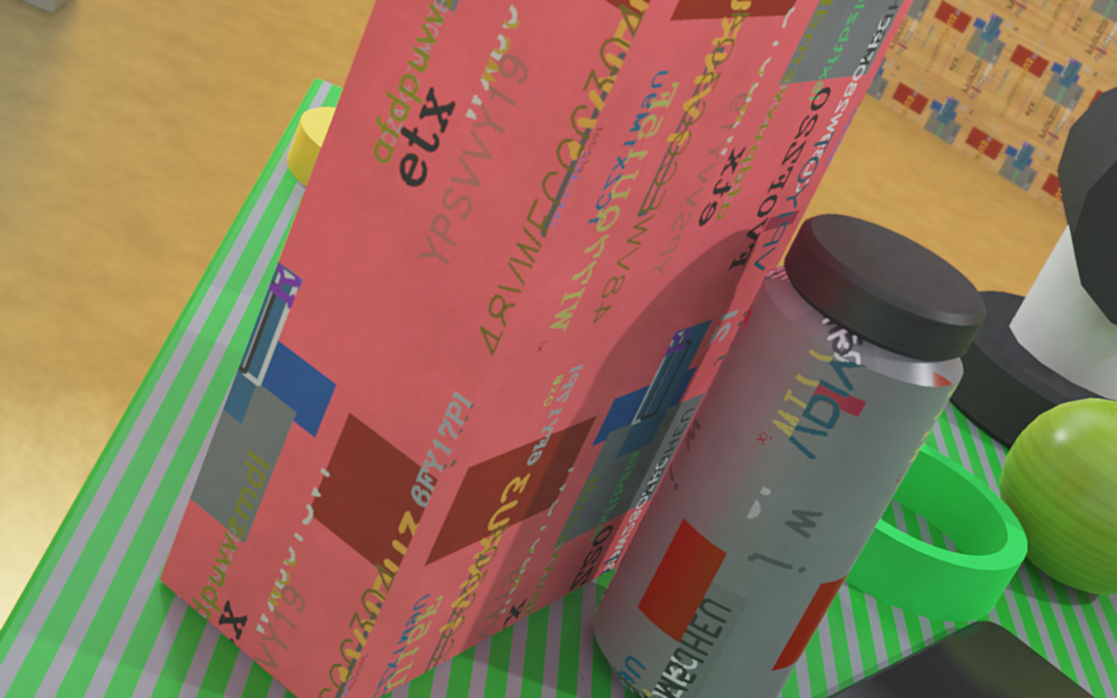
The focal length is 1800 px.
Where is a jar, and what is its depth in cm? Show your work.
Location: (788, 462)
Opposite edges: (689, 425), (878, 521)
Size in the image = √((878 − 689)² + (521 − 425)²) = 212 px
Physical size ≈ 5.9 cm
Depth = focal length × physical size ÷ size in the image = 1800 × 5.9 ÷ 212 = 50.1 cm
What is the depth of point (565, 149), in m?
0.40
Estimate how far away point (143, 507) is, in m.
0.51
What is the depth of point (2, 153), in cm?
211.5
